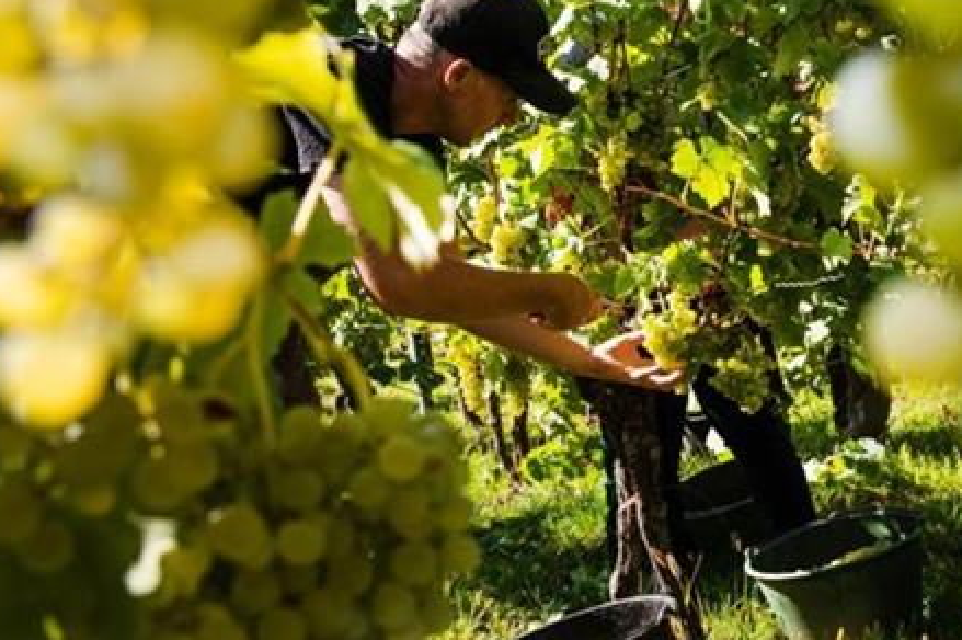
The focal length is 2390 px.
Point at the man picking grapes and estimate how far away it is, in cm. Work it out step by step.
Pixel: (463, 108)
Edge pixels: (415, 20), (546, 362)
Size in pixels = √((546 - 415)² + (362 - 20)²) = 366 px
Actual size ≈ 63.0 cm
Depth = focal length × actual size / size in pixels = 2390 × 63.0 / 366 = 411.4 cm
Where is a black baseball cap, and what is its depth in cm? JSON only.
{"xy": [498, 36], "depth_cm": 411.3}
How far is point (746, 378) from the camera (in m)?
4.802
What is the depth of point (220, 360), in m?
2.172
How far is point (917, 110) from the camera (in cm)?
193.1
